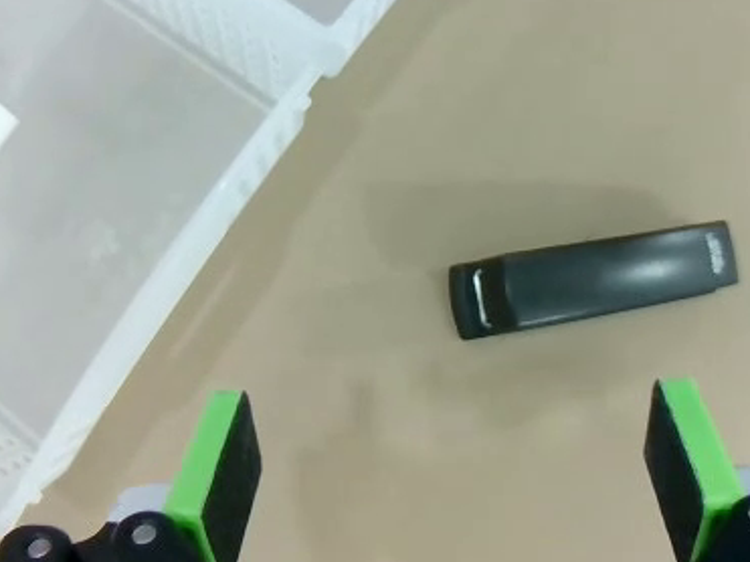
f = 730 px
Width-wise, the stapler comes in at 29 mm.
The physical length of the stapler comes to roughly 122 mm.
